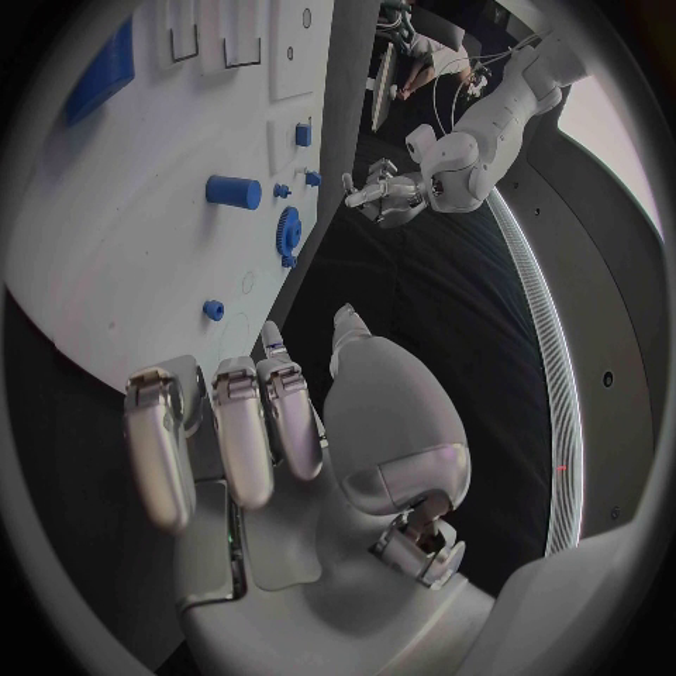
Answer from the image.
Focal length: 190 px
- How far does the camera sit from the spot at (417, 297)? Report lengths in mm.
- 900 millimetres
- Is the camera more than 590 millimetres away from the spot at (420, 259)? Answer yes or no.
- yes
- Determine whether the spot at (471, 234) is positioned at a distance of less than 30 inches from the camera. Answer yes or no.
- no
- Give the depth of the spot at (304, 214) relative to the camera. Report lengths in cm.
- 32.6 centimetres
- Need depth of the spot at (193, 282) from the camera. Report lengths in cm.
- 11.4 centimetres
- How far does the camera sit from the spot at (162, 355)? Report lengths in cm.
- 9.7 centimetres
